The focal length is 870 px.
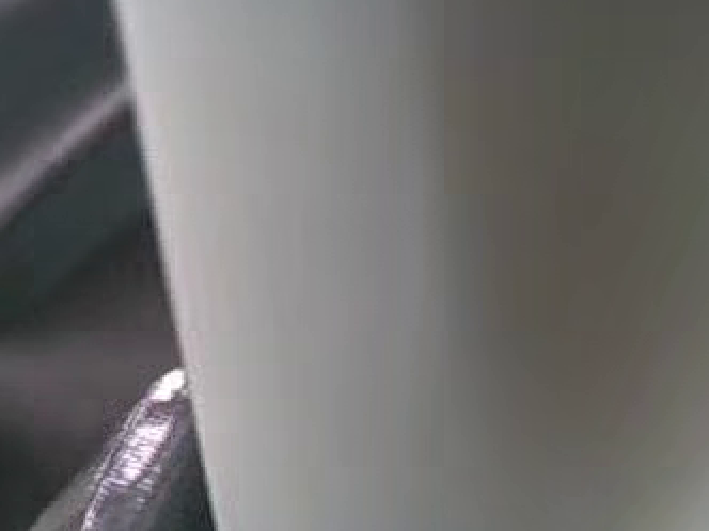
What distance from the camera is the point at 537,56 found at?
4.2cm

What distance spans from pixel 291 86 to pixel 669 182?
21 mm

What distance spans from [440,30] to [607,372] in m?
0.02

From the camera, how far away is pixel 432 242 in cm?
4.9

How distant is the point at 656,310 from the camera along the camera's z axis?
4.9 centimetres

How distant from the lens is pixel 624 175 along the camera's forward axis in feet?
0.14

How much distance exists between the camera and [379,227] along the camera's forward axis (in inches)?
1.95

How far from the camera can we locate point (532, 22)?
0.04 metres

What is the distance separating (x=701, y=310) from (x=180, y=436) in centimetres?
4.1

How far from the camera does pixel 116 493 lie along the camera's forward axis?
0.212 feet

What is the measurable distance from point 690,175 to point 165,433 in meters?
0.04

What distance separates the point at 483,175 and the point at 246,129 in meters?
0.01

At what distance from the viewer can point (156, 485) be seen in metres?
0.07

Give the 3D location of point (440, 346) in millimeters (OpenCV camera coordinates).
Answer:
(5, 5, 52)

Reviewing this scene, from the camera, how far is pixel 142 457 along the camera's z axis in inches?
2.67

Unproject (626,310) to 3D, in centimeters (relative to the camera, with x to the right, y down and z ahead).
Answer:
(1.6, 0.3, 4.9)

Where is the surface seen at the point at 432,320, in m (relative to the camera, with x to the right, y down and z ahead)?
(0.005, 0.003, 0.051)
